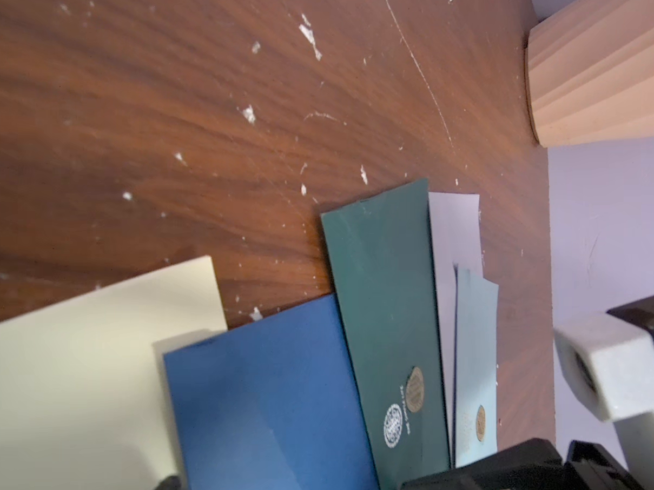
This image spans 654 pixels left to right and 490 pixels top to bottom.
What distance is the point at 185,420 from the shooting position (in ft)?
0.316

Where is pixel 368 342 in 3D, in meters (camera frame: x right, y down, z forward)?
(0.020, 0.045, 0.172)

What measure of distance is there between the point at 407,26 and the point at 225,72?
0.152 meters

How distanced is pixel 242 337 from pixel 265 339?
1.0 centimetres

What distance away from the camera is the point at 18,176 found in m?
0.076

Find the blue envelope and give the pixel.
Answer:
(270, 430)

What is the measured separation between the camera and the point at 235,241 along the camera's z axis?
11.8 cm

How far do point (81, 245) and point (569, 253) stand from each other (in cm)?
69.3

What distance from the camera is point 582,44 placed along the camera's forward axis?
1.479ft

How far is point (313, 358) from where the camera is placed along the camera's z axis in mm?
140

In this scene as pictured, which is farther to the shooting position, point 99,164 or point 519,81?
point 519,81

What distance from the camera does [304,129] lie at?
0.491ft

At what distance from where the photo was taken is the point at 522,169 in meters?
0.470

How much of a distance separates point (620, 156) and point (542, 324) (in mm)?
278

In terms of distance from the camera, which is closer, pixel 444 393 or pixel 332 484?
pixel 332 484

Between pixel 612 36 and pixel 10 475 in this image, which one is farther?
pixel 612 36

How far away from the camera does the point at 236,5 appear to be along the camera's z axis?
0.419ft

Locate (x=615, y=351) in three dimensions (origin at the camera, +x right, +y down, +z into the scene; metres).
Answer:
(0.099, 0.035, 0.126)
